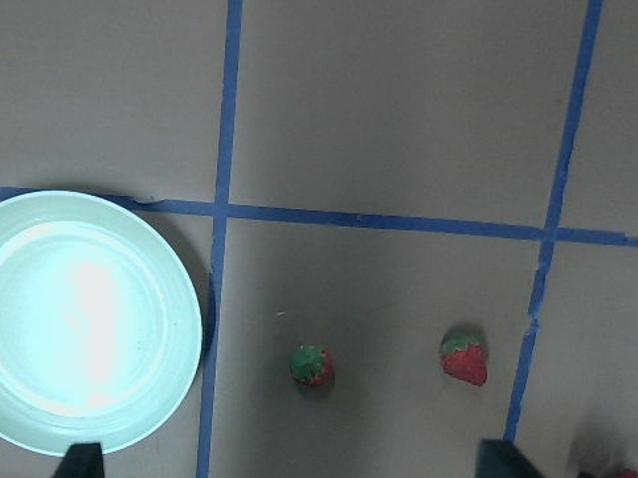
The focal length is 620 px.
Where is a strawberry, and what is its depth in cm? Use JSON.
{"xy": [463, 359], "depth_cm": 43.8}
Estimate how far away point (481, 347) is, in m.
0.447
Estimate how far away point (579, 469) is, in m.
0.490
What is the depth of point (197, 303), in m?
0.439
